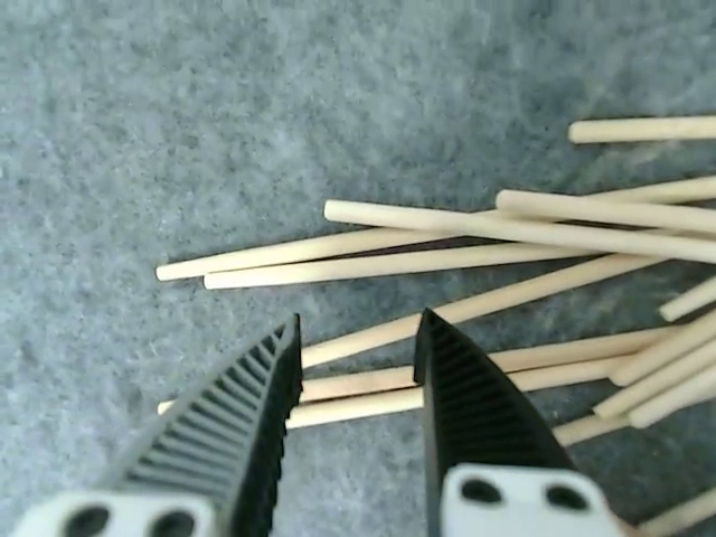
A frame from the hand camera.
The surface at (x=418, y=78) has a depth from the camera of 13.1 centimeters.
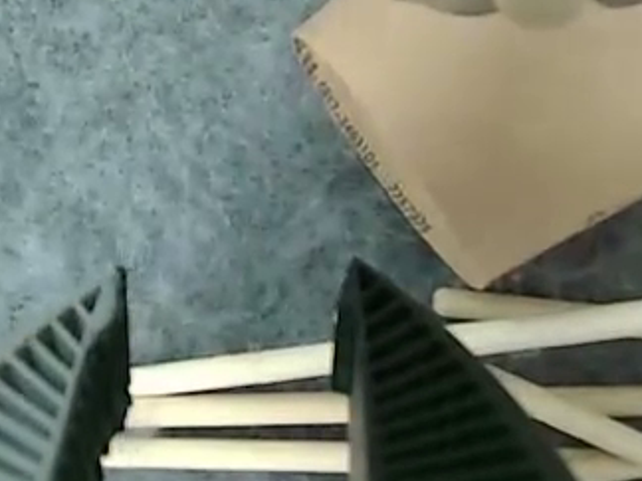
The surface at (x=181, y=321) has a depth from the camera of 15.9 centimeters.
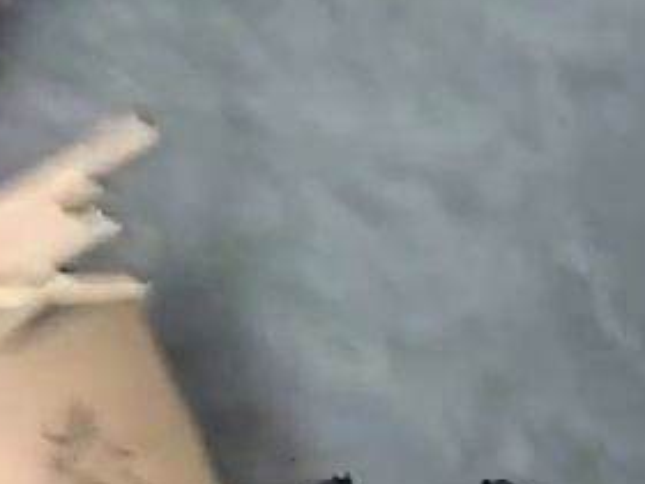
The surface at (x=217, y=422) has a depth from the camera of 27.2 centimeters.
